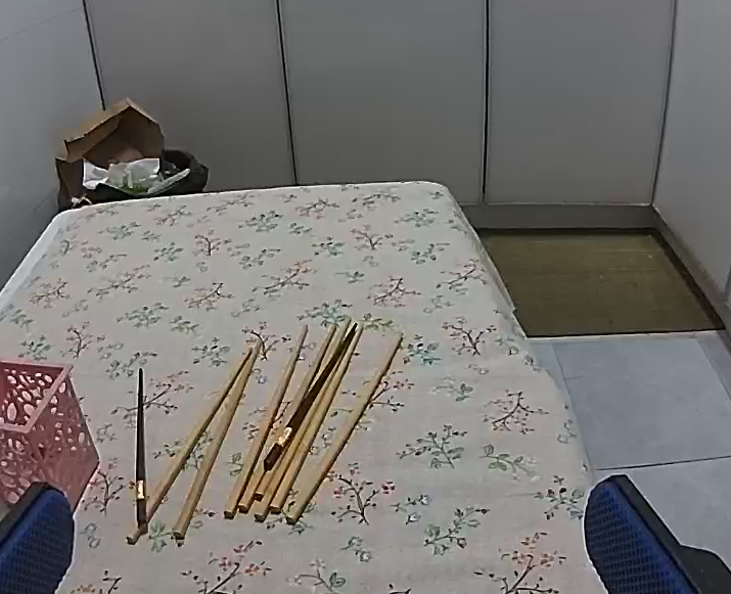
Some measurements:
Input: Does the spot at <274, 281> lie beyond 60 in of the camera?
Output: no
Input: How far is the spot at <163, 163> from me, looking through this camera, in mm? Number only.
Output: 1070
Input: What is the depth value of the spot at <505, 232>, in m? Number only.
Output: 1.416
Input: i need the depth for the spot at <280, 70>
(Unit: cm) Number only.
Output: 119.4
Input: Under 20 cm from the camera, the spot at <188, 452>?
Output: no
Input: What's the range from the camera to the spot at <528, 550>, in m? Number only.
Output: 0.403
